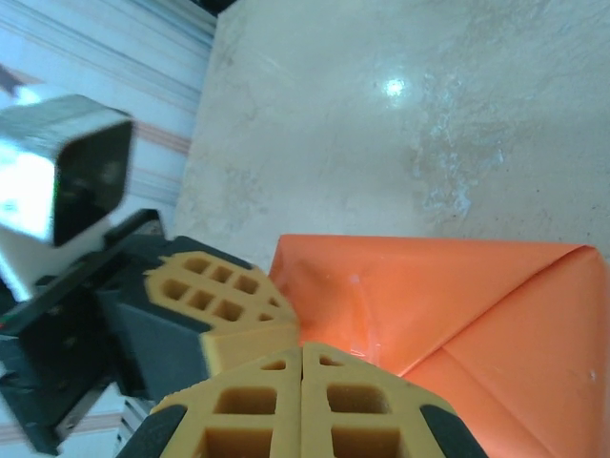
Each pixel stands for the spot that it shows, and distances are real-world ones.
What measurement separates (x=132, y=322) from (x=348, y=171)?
29.5cm

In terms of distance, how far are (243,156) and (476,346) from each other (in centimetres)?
48.1

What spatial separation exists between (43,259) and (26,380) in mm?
45

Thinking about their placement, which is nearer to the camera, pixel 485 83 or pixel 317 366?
pixel 317 366

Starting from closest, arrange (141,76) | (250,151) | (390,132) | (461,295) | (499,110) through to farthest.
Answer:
(461,295)
(499,110)
(390,132)
(250,151)
(141,76)

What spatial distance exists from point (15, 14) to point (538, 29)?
0.687 m

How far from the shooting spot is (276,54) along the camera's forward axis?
0.551 metres

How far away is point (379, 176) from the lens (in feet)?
1.191

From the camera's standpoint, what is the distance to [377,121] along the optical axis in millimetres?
379

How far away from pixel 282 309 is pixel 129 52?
0.689m

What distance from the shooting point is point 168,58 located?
71.5 cm

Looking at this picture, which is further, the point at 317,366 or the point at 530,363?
the point at 530,363

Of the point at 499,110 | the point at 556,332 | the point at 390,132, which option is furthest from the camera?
the point at 390,132

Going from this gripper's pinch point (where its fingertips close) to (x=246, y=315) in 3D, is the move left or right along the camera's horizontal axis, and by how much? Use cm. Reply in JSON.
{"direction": "left", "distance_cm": 2.3}

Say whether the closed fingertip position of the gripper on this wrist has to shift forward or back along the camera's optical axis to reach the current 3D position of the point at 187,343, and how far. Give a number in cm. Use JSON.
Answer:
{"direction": "forward", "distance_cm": 4.3}

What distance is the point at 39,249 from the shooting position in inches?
5.66

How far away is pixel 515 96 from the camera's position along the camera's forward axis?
284 mm

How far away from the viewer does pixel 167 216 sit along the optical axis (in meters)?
0.721

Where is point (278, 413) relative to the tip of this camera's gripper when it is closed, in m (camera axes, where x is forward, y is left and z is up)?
(-0.032, 0.005, 0.003)

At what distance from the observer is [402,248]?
158 millimetres

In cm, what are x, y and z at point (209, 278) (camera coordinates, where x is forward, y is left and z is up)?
(16.0, 4.0, -2.2)

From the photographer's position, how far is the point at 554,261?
115mm

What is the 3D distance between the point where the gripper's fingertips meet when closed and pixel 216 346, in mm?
53

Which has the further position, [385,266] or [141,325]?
[385,266]

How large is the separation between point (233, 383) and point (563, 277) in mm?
101

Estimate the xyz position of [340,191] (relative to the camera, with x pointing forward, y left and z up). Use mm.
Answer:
(396, -40, 37)

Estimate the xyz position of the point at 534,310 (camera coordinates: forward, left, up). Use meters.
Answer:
(0.114, -0.071, -0.026)
